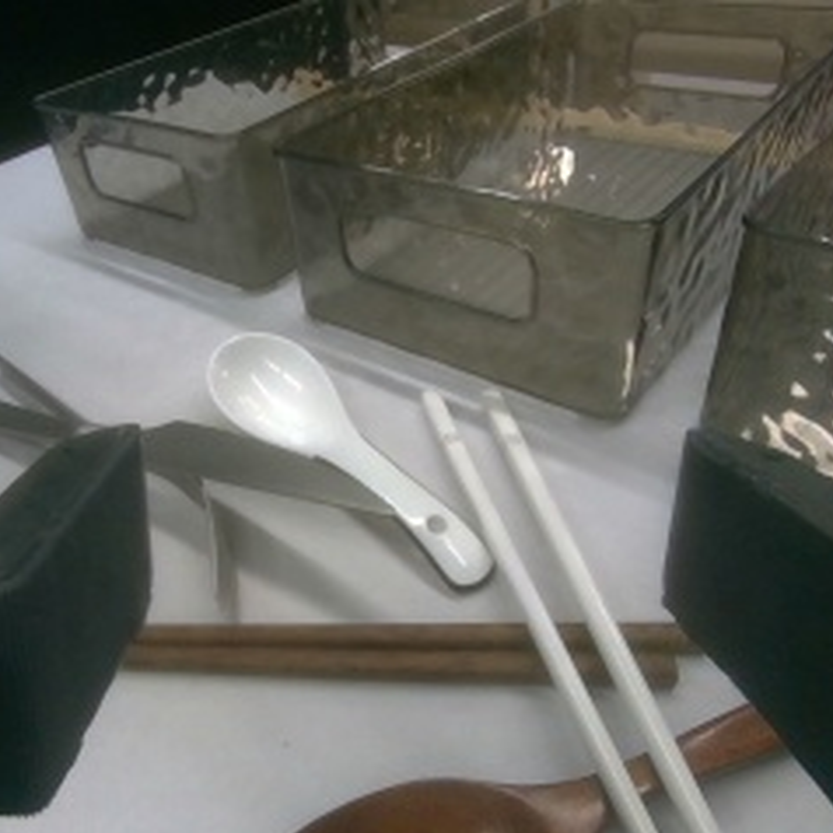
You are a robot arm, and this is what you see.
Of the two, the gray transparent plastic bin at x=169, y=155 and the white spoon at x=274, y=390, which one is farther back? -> The gray transparent plastic bin.
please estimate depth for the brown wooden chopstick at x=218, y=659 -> ~20.5 cm.
